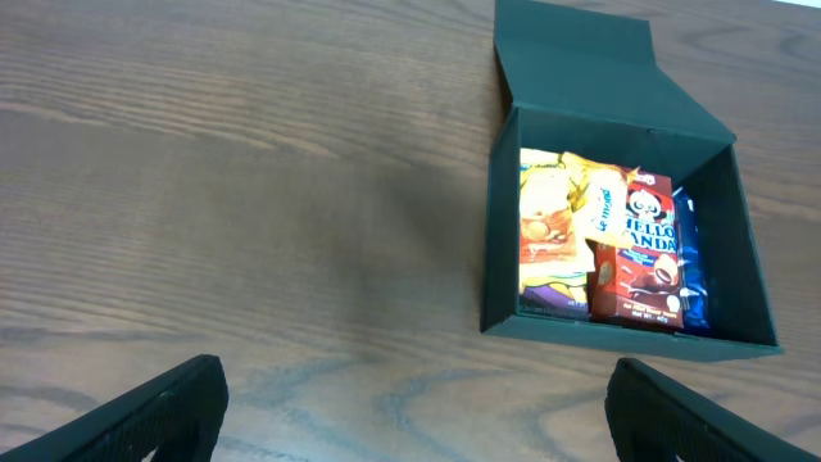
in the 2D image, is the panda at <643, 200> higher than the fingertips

yes

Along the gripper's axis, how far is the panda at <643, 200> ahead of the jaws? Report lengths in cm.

26.9 cm

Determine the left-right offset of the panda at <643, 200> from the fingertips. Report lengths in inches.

7.9 in right

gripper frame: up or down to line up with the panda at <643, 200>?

down

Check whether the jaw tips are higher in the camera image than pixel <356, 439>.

yes

